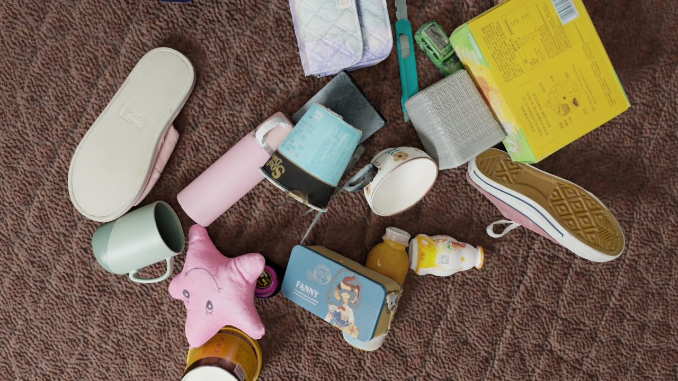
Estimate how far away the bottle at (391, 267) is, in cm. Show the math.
Edge pixels: (400, 228), (359, 349)
Physical span across the view: about 19.6 cm
Span in the image = sqrt((400 - 359)^2 + (349 - 228)^2) = 128 px
Focal length: about 490 px
Distance from the camera = focal length * physical span / span in the image = 490 * 19.6 / 128 = 75.0 cm
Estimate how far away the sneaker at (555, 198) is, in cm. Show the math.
Edge pixels: (468, 163), (624, 244)
Physical span across the view: about 26.1 cm
Span in the image = sqrt((624 - 468)^2 + (244 - 163)^2) = 176 px
Distance from the camera = focal length * physical span / span in the image = 490 * 26.1 / 176 = 72.7 cm
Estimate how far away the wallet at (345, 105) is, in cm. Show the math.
Edge pixels: (294, 123), (349, 73)
Physical span across the view: about 10.7 cm
Span in the image = sqrt((349 - 294)^2 + (123 - 73)^2) = 74 px
Distance from the camera = focal length * physical span / span in the image = 490 * 10.7 / 74 = 70.9 cm
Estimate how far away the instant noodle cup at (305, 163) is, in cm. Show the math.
Edge pixels: (341, 117), (289, 195)
Physical span across the view: about 12.7 cm
Span in the image = sqrt((341 - 289)^2 + (195 - 117)^2) = 94 px
Distance from the camera = focal length * physical span / span in the image = 490 * 12.7 / 94 = 66.2 cm
